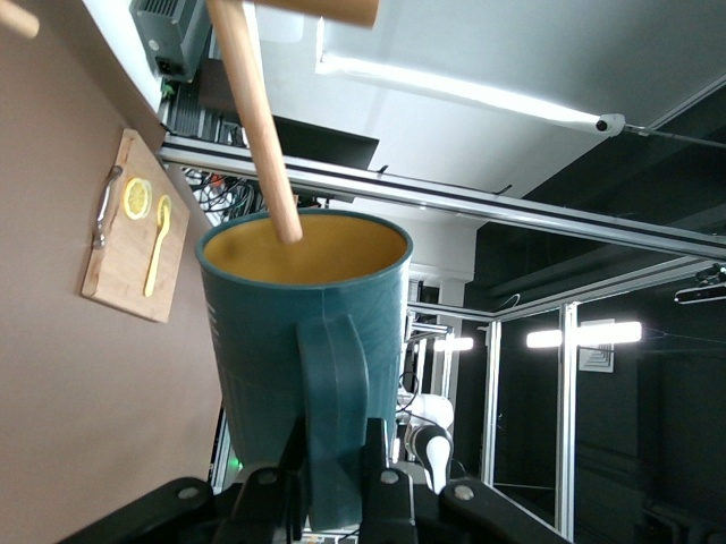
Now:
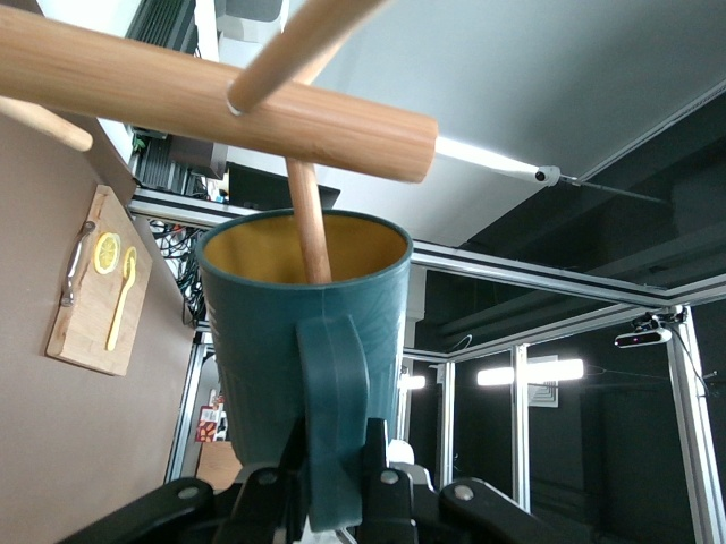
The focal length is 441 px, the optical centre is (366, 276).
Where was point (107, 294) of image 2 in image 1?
[141, 240]
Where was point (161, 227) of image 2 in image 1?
[198, 179]
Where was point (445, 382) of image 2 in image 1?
[490, 342]
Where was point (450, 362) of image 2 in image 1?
[496, 321]
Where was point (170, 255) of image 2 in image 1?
[210, 209]
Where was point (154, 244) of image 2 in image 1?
[191, 195]
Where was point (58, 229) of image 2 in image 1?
[84, 171]
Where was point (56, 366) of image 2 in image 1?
[92, 307]
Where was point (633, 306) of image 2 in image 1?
[700, 259]
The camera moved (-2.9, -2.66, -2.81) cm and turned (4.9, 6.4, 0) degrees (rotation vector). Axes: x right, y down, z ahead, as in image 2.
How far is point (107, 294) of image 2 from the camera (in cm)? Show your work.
In image 1: (141, 240)
Lens distortion: small
Without the rotation = (141, 240) rotated by (-4.9, -6.4, 0) degrees = (76, 277)
Disparity in x = 76 − 107 = -31 px
Pixels from centre = 76 − 366 = -290 px
Depth = (focal length × move right − pixels from centre × move ahead) / disparity = (441 × (-2.9) − (-290) × (-2.81)) / (-31) = (-1278.9 − 814.9) / (-31) = -2093.8 / (-31) = 67.5 cm
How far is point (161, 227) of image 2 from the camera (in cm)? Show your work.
In image 1: (198, 179)
Lens distortion: small
Without the rotation = (198, 179) rotated by (-4.9, -6.4, 0) degrees = (142, 214)
Disparity in x = 142 − 161 = -19 px
Pixels from centre = 142 − 366 = -224 px
Depth = (focal length × move right − pixels from centre × move ahead) / disparity = (441 × (-2.9) − (-224) × (-2.81)) / (-19) = (-1278.9 − 629.44) / (-19) = -1908.34 / (-19) = 100.4 cm
